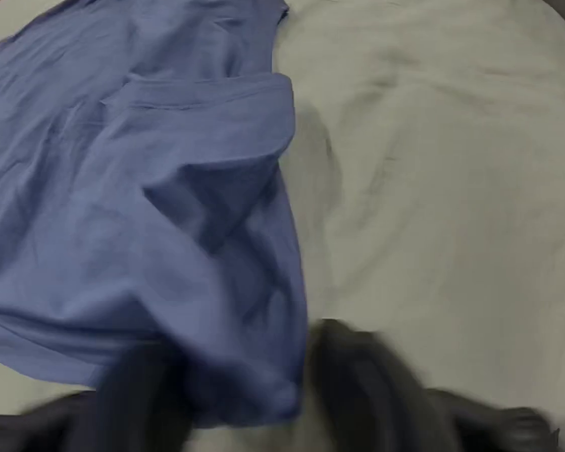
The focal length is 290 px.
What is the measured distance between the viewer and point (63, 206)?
0.13 meters

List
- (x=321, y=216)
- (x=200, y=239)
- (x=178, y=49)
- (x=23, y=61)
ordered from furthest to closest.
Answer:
(x=23, y=61) > (x=178, y=49) > (x=321, y=216) > (x=200, y=239)

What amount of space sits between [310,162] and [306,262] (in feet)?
0.18

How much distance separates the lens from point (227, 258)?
0.12m

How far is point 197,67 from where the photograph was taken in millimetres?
175

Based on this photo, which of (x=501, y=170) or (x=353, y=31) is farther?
(x=353, y=31)

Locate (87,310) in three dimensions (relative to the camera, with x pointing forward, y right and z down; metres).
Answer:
(0.099, -0.081, 0.037)

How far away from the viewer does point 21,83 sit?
0.19 metres

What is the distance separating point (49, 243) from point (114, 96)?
0.11m

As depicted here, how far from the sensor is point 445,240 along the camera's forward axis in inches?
5.25

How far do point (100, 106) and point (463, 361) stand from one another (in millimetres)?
264

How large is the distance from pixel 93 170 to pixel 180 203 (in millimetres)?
70

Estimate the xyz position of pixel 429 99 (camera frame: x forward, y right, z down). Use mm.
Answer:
(170, 104, -85)

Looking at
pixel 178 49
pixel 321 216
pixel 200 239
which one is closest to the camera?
pixel 200 239

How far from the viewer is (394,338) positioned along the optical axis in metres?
0.12

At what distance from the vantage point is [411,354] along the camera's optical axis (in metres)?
0.11

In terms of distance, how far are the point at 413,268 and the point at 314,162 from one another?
73 millimetres

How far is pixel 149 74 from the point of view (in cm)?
17.3

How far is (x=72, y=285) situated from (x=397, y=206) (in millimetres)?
163

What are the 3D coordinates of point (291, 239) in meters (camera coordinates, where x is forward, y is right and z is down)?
(0.130, 0.004, 0.006)

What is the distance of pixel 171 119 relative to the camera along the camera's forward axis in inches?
5.21

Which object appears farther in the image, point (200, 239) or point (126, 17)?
point (126, 17)

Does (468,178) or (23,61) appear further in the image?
(23,61)
